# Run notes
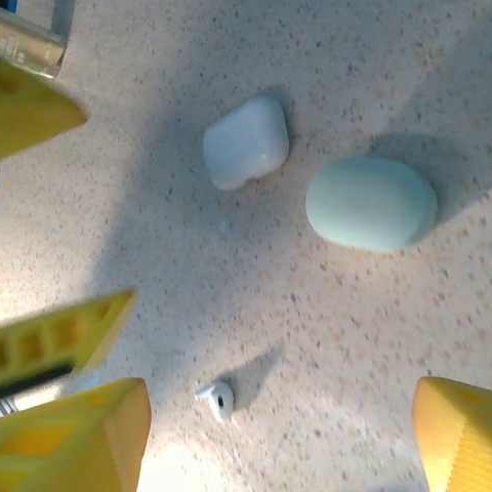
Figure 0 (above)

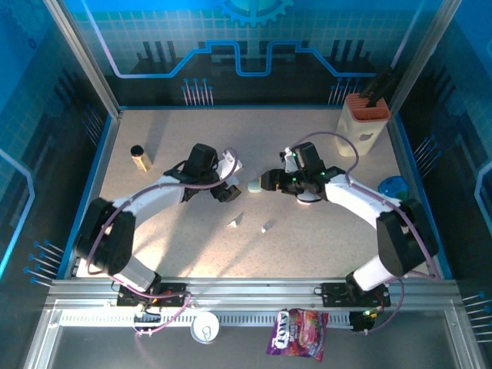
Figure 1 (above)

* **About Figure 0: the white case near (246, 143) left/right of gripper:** Left
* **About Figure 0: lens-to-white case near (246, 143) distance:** 9.1 inches
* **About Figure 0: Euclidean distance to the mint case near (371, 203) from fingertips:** 4.1 inches
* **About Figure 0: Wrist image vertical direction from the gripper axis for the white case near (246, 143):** Up
